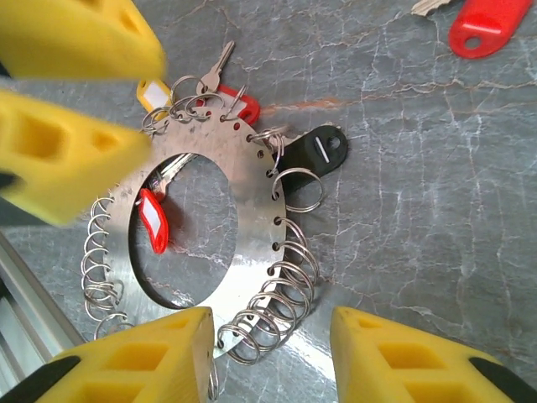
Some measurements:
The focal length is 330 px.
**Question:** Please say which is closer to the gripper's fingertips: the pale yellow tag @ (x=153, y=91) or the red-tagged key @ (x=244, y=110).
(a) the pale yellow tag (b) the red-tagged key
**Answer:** b

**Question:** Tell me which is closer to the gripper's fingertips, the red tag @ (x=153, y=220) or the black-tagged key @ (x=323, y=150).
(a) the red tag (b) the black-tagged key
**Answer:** b

